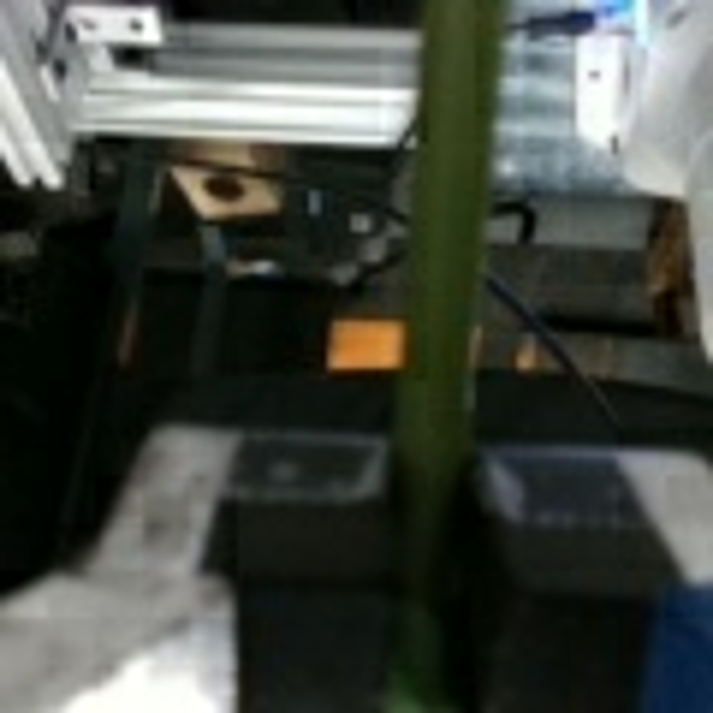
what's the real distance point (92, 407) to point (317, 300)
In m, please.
1.105 metres
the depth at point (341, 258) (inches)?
79.7 inches
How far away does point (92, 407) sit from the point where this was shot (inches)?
42.1 inches
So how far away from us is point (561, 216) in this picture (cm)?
185.5 centimetres
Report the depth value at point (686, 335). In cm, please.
170.5 centimetres
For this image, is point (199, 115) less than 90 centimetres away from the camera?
Yep
